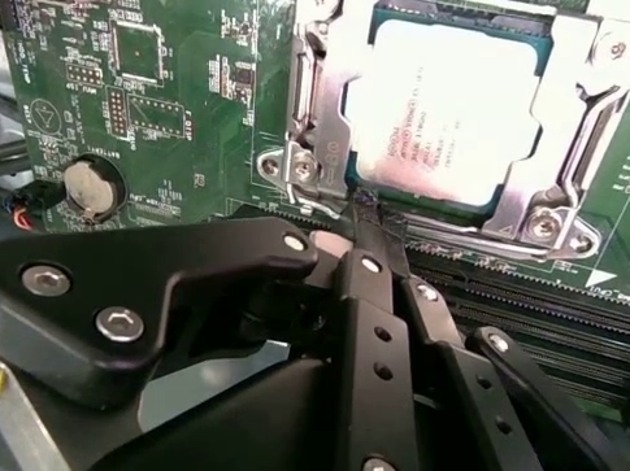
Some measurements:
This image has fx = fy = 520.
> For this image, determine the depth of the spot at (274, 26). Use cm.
14.2 cm
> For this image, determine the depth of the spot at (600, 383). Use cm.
15.9 cm
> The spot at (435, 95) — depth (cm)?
12.9 cm
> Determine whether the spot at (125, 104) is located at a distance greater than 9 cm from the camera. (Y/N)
Y
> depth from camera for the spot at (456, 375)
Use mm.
89 mm
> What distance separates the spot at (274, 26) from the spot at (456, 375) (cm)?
10.3 cm
